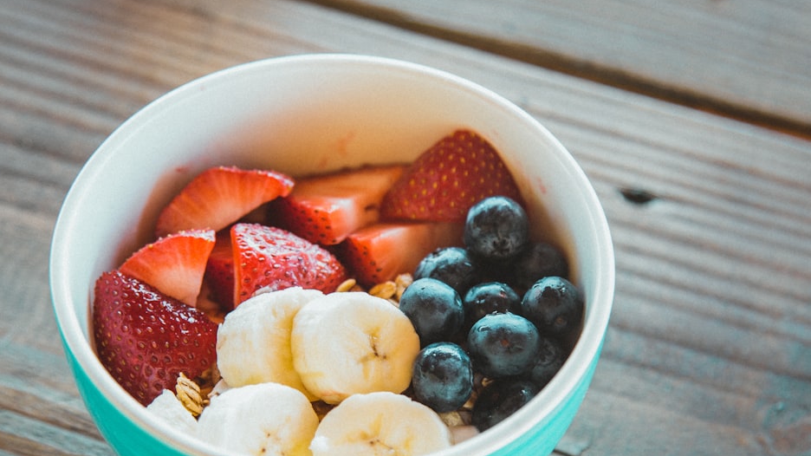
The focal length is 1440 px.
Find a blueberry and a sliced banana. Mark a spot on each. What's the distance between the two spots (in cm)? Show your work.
Blueberry: at (503, 344), depth ≈ 33.4 cm
Sliced banana: at (378, 432), depth ≈ 32.9 cm
Difference across the image ≈ 3.5 cm
Depth difference = 33.4 - 32.9 = 0.5 cm
Total distance = sqrt(difference across the image^2 + depth difference^2) = sqrt(3.5^2 + 0.5^2) = 3.5 cm
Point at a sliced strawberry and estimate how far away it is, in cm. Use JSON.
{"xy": [450, 180], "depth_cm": 38.1}
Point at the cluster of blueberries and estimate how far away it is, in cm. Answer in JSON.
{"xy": [491, 316], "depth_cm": 33.9}
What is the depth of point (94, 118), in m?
0.447
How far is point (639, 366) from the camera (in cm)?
39.9
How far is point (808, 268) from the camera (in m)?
0.421
